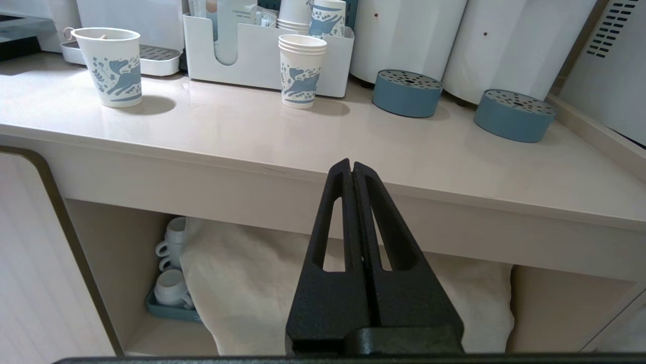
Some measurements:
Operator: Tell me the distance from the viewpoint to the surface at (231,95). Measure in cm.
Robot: 53.8 cm, roughly.
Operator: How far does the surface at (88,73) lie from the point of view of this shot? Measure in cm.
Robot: Around 54.0 cm.
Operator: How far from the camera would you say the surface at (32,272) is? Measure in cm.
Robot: I'd say 50.8 cm.
